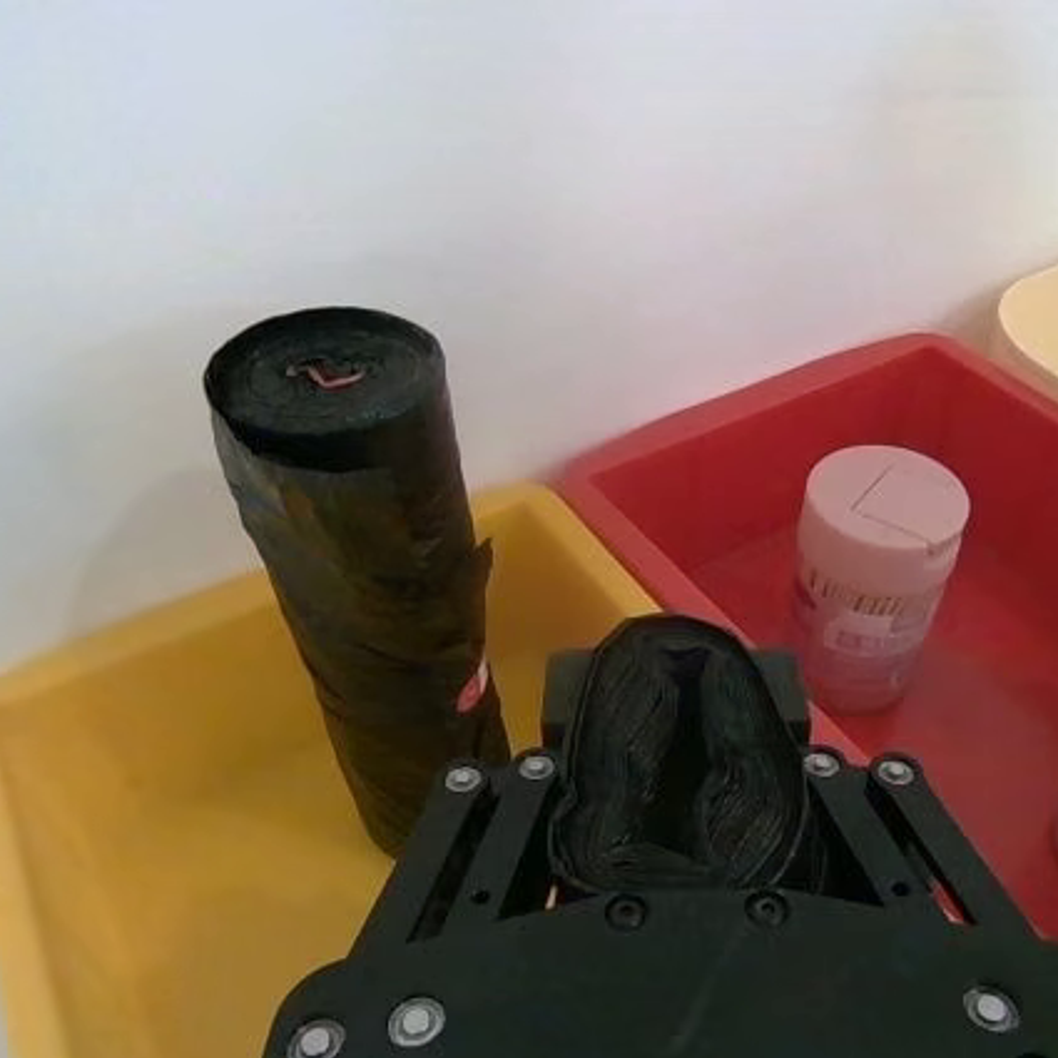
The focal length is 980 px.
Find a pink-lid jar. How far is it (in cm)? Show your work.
Position in the image: (884, 511)
Edge pixels: (798, 559), (939, 599)
Apparent span = sqrt((939 - 798)^2 + (599 - 559)^2) = 147 px
Real span ≈ 4.6 cm
Depth = focal length * real span / apparent span = 980 * 4.6 / 147 = 30.7 cm
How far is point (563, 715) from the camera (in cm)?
15.8
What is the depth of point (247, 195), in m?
0.22
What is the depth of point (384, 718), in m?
0.24
